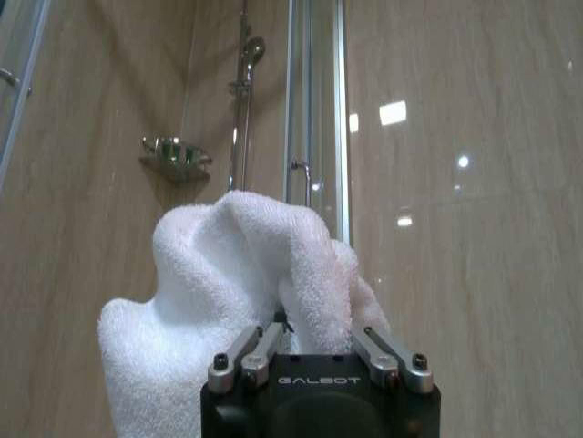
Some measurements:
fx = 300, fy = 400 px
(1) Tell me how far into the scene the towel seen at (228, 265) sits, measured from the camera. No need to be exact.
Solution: About 208 millimetres
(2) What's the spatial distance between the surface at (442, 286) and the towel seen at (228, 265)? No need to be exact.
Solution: About 638 millimetres
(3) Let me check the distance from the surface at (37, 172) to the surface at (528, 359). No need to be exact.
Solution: About 1163 millimetres
